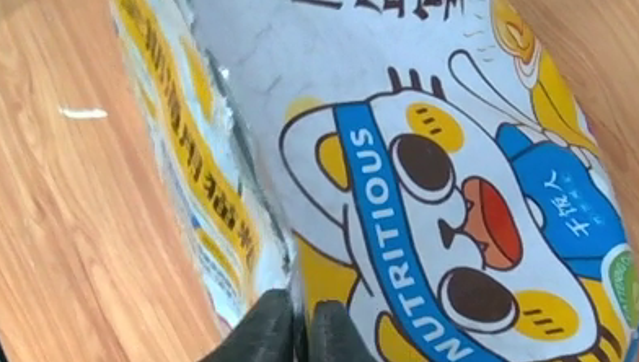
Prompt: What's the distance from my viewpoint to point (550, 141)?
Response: It's roughly 27.6 centimetres from the lens.

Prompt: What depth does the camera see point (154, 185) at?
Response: Depth: 43.9 centimetres.

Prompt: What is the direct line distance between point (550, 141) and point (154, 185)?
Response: Approximately 25.5 centimetres.

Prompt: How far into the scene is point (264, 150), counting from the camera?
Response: I'd say 19.9 centimetres.

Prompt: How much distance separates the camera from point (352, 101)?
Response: 22.7 centimetres, roughly.

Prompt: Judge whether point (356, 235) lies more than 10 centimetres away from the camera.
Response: Yep.

